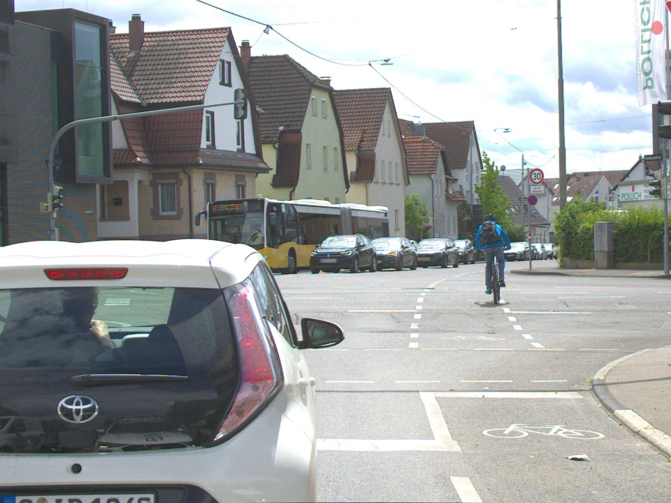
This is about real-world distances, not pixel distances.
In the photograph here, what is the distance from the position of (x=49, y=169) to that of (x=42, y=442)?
151 feet

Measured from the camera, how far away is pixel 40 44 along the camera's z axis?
49.4 meters

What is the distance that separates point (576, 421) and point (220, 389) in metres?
7.23

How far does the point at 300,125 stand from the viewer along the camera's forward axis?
75.7 meters

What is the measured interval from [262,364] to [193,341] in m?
0.33

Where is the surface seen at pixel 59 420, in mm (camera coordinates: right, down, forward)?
(-934, 569, 4886)

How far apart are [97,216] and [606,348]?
36689mm

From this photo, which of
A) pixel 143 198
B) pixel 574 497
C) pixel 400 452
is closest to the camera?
pixel 574 497

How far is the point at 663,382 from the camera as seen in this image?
13.8 meters

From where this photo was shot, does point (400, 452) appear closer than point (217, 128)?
Yes

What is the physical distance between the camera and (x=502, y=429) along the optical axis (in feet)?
36.3

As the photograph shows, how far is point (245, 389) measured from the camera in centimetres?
492

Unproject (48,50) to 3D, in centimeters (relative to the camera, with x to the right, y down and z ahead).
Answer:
(-996, -695, 5001)

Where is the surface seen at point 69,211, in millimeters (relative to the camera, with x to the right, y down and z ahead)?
(-8802, -1330, 47742)

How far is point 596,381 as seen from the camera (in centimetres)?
1486

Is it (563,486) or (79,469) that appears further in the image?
(563,486)

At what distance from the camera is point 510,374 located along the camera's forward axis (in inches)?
606

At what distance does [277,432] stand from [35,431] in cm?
81

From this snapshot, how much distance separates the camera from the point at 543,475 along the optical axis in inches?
356

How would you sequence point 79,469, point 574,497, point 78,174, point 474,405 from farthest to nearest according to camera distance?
1. point 78,174
2. point 474,405
3. point 574,497
4. point 79,469

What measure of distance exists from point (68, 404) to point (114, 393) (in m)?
0.16

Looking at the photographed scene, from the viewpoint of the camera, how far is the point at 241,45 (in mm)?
66071
